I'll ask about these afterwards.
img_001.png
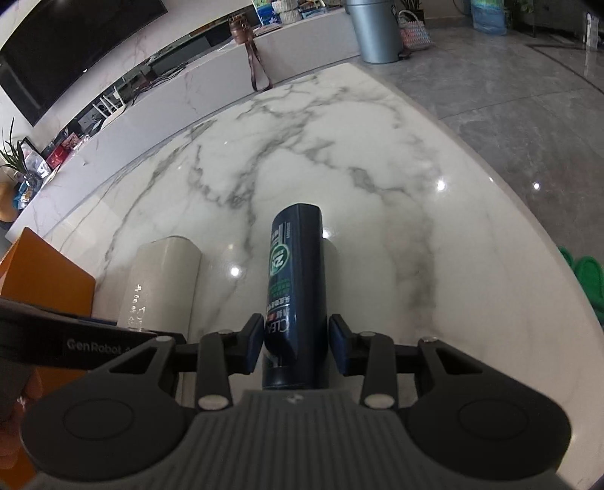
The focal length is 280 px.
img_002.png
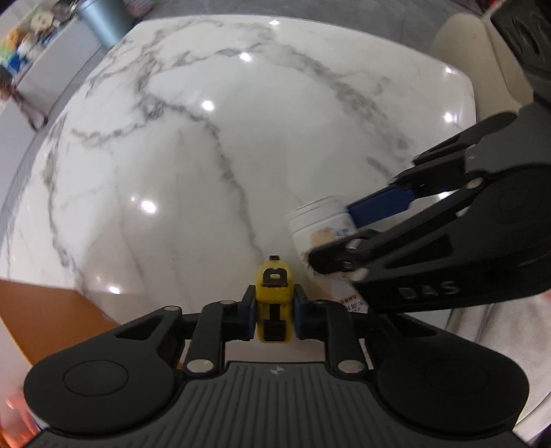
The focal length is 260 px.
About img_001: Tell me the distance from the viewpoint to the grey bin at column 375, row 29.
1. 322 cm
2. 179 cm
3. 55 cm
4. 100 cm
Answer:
4. 100 cm
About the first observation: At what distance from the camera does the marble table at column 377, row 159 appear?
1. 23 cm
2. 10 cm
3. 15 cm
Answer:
1. 23 cm
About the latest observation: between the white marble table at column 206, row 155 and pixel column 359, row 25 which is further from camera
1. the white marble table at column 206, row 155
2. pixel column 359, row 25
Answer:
2. pixel column 359, row 25
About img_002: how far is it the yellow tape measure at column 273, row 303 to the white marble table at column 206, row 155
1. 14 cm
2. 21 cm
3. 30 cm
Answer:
1. 14 cm
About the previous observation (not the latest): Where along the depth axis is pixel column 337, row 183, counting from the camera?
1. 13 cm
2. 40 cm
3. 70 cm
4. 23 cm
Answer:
4. 23 cm
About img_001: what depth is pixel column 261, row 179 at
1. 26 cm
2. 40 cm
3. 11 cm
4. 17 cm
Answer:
1. 26 cm
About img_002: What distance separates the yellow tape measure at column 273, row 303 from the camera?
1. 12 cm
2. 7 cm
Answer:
1. 12 cm
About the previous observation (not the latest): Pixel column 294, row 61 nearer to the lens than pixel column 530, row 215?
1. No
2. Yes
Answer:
1. No
